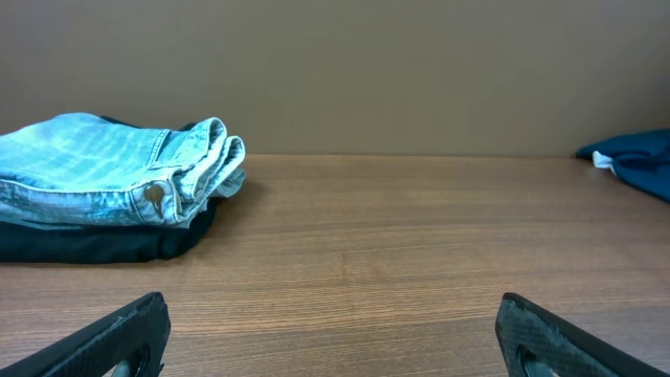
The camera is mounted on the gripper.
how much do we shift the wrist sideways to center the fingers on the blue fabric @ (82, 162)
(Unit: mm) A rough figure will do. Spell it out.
left: three hundred six millimetres
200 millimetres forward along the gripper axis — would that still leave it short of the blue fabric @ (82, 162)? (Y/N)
Y
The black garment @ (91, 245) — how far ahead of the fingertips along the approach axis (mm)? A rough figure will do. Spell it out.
two hundred two millimetres
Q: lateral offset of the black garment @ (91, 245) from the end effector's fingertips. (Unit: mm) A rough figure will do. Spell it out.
left: two hundred forty millimetres
